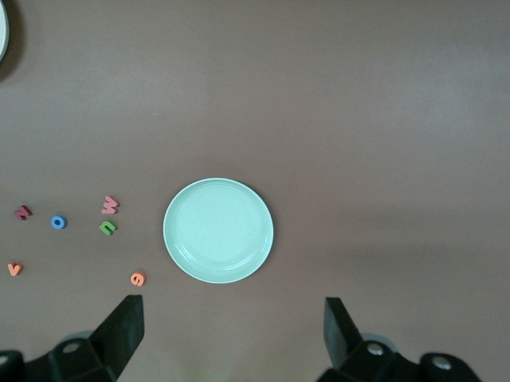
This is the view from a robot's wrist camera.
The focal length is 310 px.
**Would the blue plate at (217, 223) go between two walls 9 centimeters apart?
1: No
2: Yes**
1

